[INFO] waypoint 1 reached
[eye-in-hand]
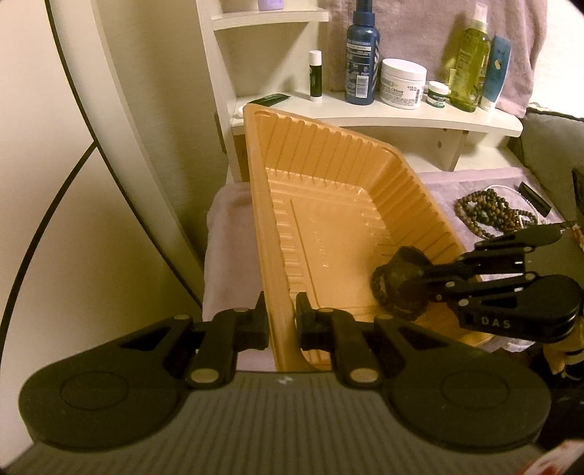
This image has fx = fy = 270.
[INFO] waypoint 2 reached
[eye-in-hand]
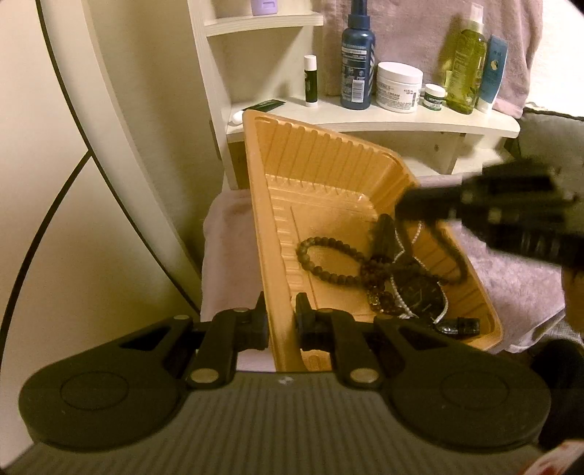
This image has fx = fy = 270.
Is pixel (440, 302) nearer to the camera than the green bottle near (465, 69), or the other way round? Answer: Should be pixel (440, 302).
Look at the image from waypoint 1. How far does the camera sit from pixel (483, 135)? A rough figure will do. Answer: Close to 17 inches.
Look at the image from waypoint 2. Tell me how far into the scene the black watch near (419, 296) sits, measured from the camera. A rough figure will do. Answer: Close to 9 inches.
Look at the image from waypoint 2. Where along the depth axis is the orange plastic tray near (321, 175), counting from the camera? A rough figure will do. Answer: It's roughly 12 inches from the lens.
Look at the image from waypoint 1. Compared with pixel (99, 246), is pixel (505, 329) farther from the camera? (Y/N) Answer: N
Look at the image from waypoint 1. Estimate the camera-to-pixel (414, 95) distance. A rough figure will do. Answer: Around 12 inches.
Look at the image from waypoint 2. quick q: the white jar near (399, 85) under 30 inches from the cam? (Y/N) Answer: Y
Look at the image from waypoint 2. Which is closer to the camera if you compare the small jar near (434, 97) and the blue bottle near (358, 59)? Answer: The blue bottle is closer to the camera.
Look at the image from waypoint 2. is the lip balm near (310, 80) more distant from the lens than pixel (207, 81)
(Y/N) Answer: Y
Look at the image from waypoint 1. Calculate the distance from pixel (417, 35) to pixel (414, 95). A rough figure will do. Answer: It comes to 4 inches.
